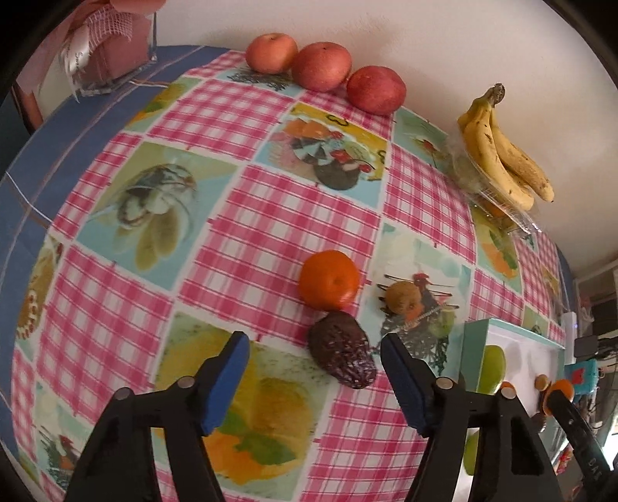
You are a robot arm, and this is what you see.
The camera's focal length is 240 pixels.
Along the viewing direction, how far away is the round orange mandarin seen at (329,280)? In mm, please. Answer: 139
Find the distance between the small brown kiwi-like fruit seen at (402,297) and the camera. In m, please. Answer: 0.160
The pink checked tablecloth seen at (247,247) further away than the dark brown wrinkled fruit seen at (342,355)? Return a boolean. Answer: true
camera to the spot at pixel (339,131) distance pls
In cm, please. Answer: 22.1
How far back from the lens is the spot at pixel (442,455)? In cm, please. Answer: 4.1
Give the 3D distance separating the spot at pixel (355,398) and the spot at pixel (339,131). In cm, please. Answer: 25.1
